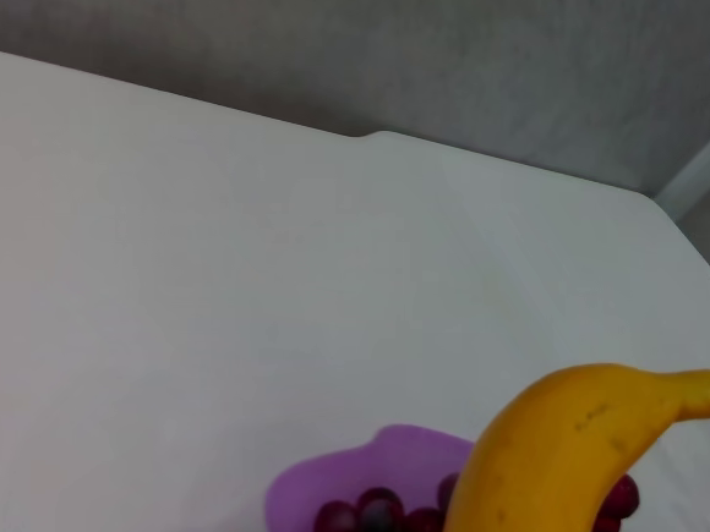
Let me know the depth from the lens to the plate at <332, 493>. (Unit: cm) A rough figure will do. 34 cm
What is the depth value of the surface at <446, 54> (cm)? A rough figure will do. 59 cm
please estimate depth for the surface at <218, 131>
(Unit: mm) 501 mm
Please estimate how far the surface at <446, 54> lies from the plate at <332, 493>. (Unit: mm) 376 mm
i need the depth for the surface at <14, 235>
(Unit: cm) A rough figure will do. 35 cm
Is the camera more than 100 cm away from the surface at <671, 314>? Nope
